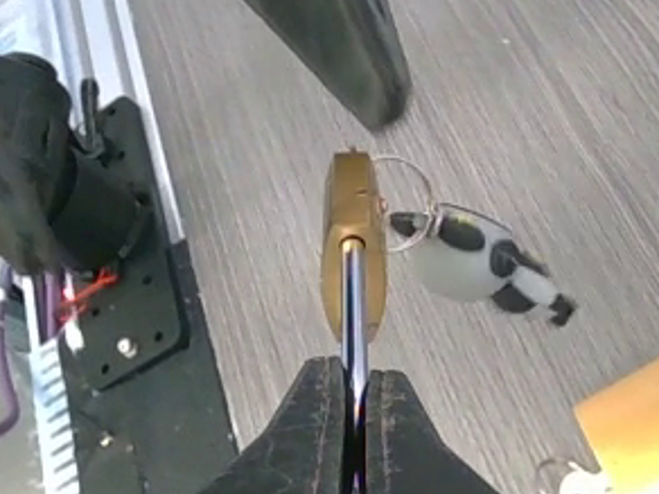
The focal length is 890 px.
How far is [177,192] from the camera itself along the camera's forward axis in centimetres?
55.2

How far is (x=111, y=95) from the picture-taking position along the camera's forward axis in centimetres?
62.1

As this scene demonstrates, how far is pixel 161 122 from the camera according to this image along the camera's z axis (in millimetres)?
586

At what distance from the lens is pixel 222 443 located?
45.7cm

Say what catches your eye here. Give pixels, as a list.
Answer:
- dark-headed key (486, 269)

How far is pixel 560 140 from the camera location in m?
0.427

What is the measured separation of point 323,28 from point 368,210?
4.4cm

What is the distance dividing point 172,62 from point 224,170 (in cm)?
11.0

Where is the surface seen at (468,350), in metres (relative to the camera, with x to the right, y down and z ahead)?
(0.065, 0.049, 0.409)

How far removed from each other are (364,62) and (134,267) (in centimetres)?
37.6

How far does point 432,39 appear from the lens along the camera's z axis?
1.624 ft

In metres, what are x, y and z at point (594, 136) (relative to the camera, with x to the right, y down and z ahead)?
(0.127, -0.053, 0.419)

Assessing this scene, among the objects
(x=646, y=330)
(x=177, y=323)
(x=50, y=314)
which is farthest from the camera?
(x=50, y=314)

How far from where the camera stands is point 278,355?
18.24 inches

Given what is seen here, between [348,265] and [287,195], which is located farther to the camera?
[287,195]

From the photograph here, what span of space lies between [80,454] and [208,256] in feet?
0.439

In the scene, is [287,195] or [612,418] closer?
[612,418]

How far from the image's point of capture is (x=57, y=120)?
46.3 centimetres
